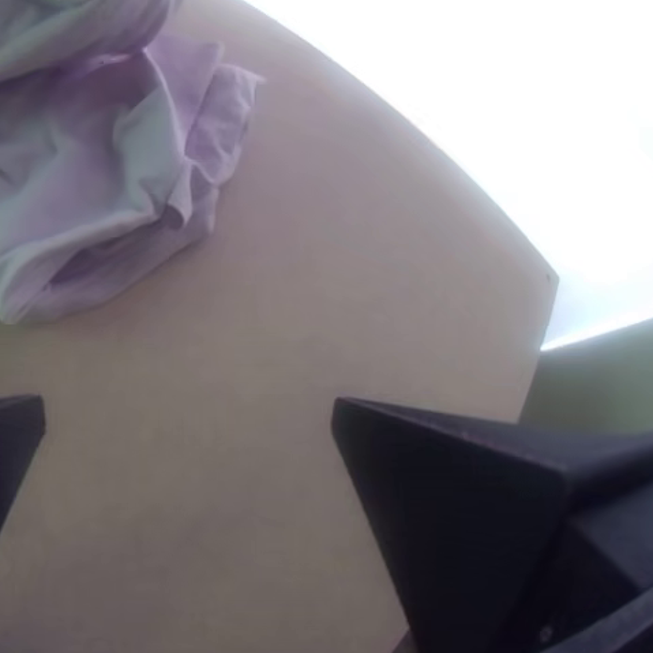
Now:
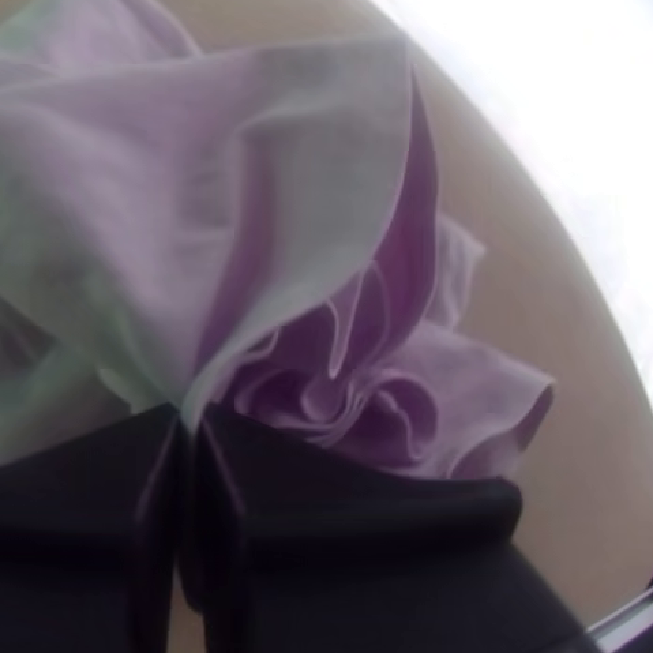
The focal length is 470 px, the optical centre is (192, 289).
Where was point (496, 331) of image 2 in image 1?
[305, 138]
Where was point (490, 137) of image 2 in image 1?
[283, 32]
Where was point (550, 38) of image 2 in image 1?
out of view
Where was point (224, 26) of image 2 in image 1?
hidden
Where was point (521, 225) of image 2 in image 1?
[314, 78]
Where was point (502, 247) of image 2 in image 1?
[300, 92]
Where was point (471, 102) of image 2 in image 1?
[267, 15]
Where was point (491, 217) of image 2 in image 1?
[289, 77]
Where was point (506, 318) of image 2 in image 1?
[312, 130]
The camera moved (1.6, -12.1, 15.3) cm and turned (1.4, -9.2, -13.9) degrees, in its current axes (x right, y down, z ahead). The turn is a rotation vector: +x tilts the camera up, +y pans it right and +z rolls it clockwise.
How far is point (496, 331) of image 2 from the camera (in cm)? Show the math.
Same point in image 1: (305, 138)
Lens distortion: too large to triangulate
Depth by eye ~ 24.1 cm
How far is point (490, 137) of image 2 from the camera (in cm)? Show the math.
Same point in image 1: (283, 32)
Lens distortion: too large to triangulate
Depth by eye ~ 28.5 cm
